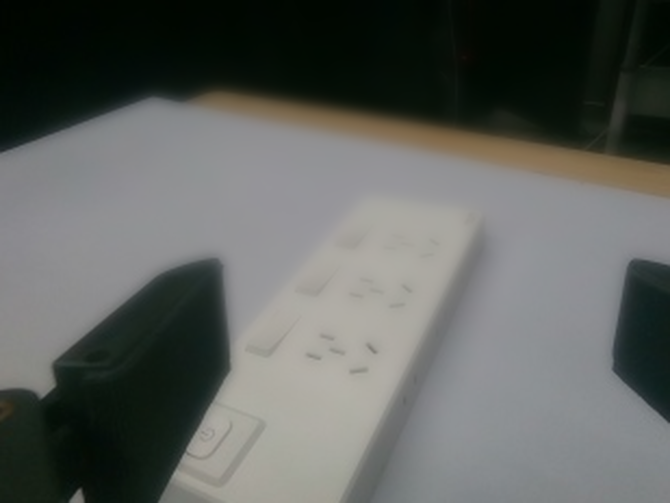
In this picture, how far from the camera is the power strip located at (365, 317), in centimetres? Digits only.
23.3
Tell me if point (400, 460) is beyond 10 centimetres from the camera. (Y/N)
Y
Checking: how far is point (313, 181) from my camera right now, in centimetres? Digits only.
42.2
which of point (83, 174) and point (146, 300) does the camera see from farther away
point (83, 174)
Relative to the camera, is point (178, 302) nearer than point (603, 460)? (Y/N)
Y
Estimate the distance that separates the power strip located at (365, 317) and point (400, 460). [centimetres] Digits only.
6.8
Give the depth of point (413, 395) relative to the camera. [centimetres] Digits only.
21.5
